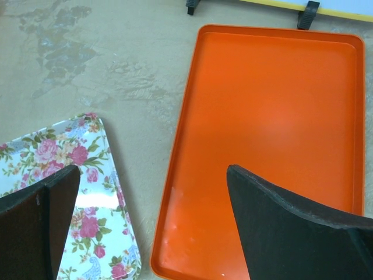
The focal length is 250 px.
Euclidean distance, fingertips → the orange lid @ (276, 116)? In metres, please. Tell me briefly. Distance from the fingertips to the orange lid @ (276, 116): 0.219 meters.
